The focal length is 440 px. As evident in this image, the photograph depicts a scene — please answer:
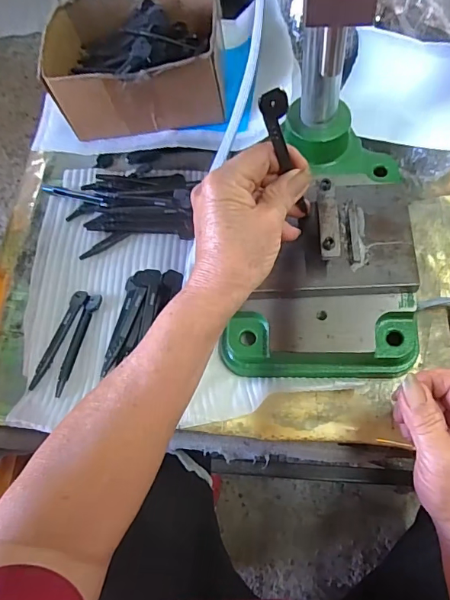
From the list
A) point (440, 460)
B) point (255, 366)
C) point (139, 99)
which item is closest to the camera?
point (440, 460)

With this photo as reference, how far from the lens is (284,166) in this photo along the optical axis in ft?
1.021

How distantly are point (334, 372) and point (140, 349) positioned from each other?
16.1 centimetres

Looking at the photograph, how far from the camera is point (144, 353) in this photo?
0.930 feet

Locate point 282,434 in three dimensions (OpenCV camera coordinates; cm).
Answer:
(4.8, 11.0, 33.3)

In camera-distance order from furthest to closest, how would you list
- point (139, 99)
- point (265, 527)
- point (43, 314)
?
point (265, 527) → point (139, 99) → point (43, 314)

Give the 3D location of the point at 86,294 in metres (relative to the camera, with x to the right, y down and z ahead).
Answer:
(-0.122, 0.001, 0.422)

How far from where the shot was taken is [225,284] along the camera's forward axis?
0.286m

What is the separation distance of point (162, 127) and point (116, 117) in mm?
44

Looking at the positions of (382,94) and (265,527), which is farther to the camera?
(265,527)

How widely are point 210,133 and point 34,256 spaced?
21.0 cm

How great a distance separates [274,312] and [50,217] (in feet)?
0.839

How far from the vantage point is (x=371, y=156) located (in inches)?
16.86

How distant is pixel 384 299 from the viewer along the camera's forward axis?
13.43 inches

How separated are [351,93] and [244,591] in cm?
52.8

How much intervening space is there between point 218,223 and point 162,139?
0.232 m

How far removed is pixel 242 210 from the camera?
0.289 metres

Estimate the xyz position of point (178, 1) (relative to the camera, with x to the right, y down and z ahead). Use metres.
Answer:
(-0.039, -0.285, 0.500)

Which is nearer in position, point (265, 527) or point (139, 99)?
point (139, 99)

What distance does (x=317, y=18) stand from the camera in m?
0.213

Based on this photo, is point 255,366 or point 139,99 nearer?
point 255,366

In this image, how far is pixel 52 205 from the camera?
47.9 centimetres

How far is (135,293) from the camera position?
1.341 feet
